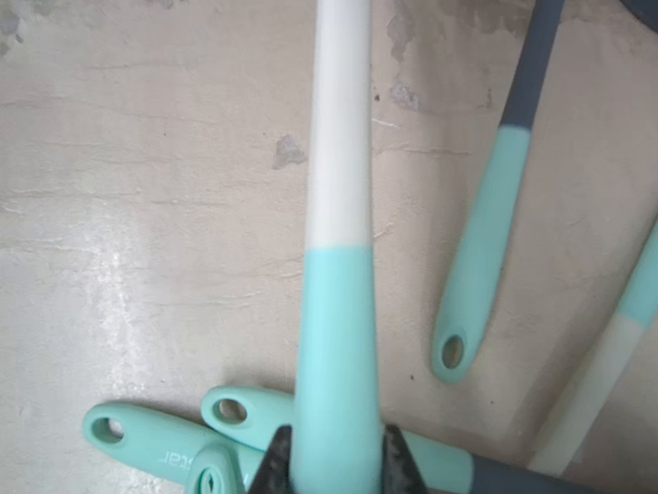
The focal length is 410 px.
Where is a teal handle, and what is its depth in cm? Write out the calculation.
Pixel: (473, 280)
Edge pixels: (446, 382), (514, 126)
Span in pixels = sqrt((514 - 446)^2 + (382 - 126)^2) = 265 px
Actual span: about 11.9 cm
Depth = focal length * actual span / span in pixels = 410 * 11.9 / 265 = 18.4 cm
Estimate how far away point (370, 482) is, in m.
0.078
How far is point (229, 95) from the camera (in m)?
0.209
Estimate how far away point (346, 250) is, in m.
0.091
